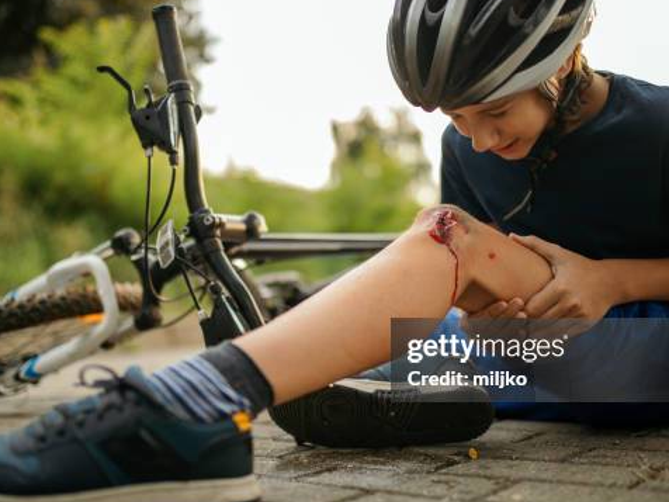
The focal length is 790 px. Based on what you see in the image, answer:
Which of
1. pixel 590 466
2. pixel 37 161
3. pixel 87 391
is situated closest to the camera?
pixel 590 466

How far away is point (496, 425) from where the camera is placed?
8.26ft

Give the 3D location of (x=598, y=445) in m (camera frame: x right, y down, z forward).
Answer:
(0.68, 0.50, 2.07)

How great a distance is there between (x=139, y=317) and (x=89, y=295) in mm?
203

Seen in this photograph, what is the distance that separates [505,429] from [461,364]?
37cm

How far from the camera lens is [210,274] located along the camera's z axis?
2330mm

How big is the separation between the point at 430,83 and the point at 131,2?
1442 centimetres

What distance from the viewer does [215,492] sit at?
140 cm

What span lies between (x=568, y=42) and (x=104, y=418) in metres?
1.38

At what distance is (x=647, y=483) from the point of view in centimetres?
161

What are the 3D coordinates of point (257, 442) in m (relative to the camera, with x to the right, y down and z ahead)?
(-0.23, 0.57, 2.37)

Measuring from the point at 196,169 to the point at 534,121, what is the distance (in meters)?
0.99

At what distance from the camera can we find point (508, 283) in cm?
183

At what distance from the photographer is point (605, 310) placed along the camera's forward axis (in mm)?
1937

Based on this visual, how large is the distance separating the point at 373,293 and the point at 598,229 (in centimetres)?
82

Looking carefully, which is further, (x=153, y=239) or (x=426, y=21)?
(x=153, y=239)

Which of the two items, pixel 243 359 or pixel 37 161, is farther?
pixel 37 161

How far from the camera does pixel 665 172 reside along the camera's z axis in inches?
77.1

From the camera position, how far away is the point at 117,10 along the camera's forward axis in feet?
49.5

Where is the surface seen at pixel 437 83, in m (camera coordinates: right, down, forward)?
(0.24, -0.40, 1.90)

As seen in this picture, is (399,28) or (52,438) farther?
(399,28)

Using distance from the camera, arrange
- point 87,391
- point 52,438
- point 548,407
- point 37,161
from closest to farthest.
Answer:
point 52,438 → point 548,407 → point 87,391 → point 37,161

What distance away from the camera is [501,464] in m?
1.87
